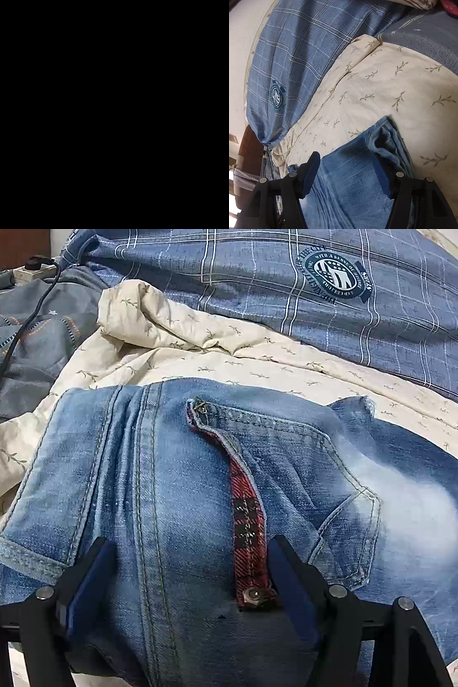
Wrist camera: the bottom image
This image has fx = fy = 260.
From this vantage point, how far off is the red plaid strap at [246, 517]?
10.9 cm
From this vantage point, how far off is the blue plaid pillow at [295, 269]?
35.7 cm
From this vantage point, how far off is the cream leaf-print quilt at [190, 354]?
33.7 cm
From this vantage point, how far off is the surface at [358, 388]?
33.9 cm
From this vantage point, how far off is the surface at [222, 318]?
39.7 cm
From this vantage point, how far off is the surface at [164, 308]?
32.5 cm
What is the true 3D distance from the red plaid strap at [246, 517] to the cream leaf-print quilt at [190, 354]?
29.1 cm
